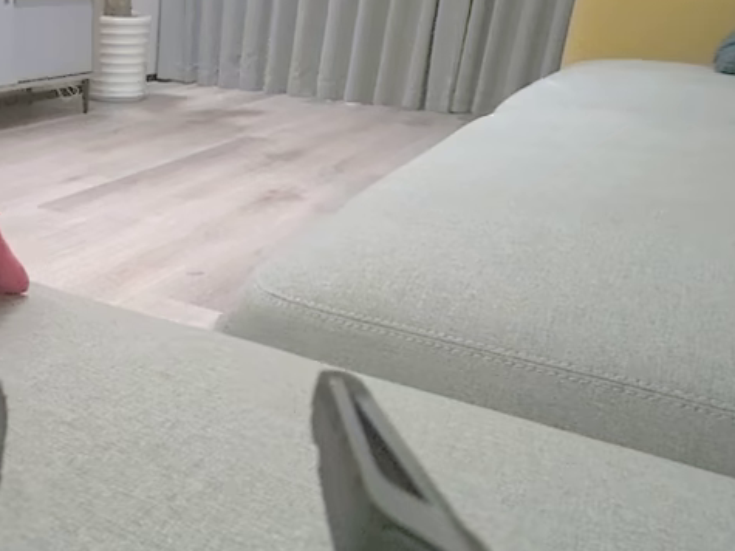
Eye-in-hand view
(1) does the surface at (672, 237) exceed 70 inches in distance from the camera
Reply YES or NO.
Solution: NO.
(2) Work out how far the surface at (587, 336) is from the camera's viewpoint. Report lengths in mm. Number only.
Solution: 566
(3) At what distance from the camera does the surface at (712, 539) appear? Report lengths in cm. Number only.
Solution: 31.3
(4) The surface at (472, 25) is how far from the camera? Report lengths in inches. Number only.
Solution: 148.6
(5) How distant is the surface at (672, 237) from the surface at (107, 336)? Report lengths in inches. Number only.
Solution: 19.8
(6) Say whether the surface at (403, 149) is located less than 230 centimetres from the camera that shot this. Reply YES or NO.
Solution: NO.
